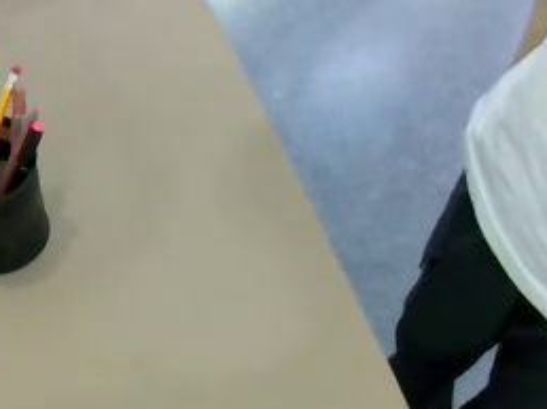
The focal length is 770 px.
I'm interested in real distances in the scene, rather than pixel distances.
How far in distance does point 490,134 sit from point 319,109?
1.259 m

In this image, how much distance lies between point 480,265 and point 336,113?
1182 mm

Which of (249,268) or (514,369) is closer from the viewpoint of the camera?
(249,268)

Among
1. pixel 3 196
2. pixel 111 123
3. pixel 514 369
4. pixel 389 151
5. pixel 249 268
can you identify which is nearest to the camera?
pixel 3 196

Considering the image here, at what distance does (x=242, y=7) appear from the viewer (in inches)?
86.67

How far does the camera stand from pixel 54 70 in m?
0.695

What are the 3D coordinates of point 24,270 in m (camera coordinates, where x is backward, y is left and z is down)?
(-0.575, 0.193, 0.050)

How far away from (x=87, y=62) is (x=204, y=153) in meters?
0.151

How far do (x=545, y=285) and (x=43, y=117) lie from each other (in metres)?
0.504

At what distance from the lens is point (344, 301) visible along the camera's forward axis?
0.602 metres

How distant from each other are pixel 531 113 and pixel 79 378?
470mm

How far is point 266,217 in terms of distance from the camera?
2.084 feet

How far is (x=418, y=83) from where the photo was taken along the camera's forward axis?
212.8 cm

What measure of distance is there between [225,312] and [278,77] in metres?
1.540

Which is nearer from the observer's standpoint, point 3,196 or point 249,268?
point 3,196

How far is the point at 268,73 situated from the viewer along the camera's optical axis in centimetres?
206.3

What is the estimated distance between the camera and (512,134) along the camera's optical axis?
73.7 centimetres

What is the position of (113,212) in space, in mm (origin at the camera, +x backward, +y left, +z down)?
(-616, 129, 6)

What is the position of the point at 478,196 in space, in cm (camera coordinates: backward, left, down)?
(-79.9, -21.7, -1.2)

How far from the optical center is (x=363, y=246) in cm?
178.5

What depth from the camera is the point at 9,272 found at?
571 mm

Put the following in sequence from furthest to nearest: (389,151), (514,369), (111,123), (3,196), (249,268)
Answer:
1. (389,151)
2. (514,369)
3. (111,123)
4. (249,268)
5. (3,196)
